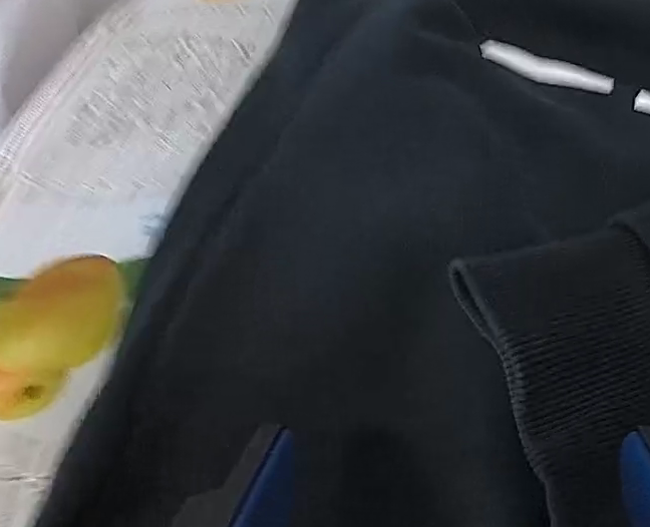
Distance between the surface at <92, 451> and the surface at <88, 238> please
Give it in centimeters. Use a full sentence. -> The distance of the surface at <92, 451> from the surface at <88, 238> is about 9.8 centimeters.
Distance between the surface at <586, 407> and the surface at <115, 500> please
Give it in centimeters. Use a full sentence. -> The distance of the surface at <586, 407> from the surface at <115, 500> is about 11.4 centimeters.
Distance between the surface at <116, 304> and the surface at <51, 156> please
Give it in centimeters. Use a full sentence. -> The distance of the surface at <116, 304> from the surface at <51, 156> is about 10.0 centimeters.
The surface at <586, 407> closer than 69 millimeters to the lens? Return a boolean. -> false
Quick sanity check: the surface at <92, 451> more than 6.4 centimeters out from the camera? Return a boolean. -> true
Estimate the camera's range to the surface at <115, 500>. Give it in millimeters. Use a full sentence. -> The estimated depth of the surface at <115, 500> from the camera is 136 millimeters.
